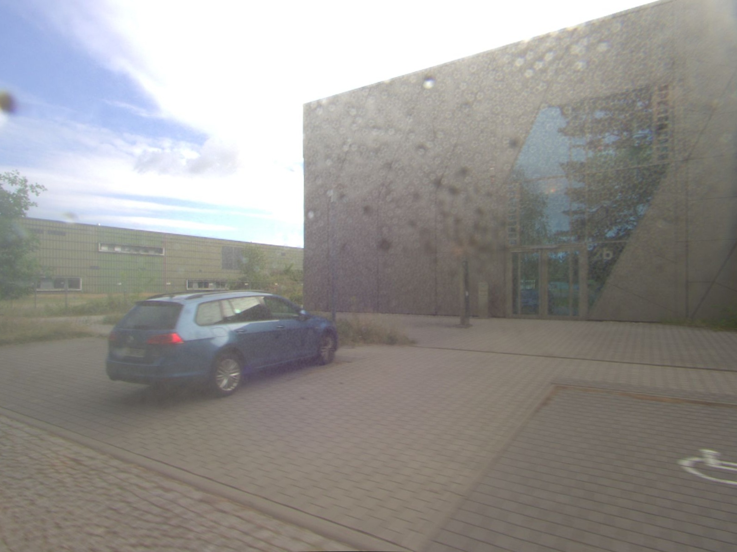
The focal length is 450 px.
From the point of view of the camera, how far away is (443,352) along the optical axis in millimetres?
9892

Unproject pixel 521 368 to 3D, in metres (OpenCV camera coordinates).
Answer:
(2.70, 1.58, 8.14)

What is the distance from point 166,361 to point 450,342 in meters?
7.36

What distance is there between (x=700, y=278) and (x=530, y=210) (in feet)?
94.6

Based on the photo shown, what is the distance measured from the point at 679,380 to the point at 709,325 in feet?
26.3

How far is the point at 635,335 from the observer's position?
12197mm

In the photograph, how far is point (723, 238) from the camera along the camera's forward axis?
14005 millimetres

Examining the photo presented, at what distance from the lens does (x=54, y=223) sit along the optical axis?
60205mm

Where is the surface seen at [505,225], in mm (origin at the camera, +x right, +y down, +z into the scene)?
(5113, -1813, 17279)

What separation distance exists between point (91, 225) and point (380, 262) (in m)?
60.8

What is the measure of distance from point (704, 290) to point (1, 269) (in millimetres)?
21020

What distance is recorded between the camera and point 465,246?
1806 centimetres

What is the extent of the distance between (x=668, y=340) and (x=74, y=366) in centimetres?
1346

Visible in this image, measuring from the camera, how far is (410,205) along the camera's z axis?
19.3 meters

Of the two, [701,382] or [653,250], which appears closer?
[701,382]

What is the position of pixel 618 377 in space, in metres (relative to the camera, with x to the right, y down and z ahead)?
(3.97, 1.56, 7.36)

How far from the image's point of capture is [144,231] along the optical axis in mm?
71488

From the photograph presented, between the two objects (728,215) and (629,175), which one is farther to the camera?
(629,175)

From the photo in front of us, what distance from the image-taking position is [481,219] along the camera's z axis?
698 inches

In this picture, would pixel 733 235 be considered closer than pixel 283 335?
No

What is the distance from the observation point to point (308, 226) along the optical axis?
72.7 feet

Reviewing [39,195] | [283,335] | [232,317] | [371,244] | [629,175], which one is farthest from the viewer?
[629,175]

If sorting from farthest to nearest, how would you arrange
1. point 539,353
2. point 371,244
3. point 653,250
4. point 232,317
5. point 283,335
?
point 371,244, point 653,250, point 539,353, point 283,335, point 232,317
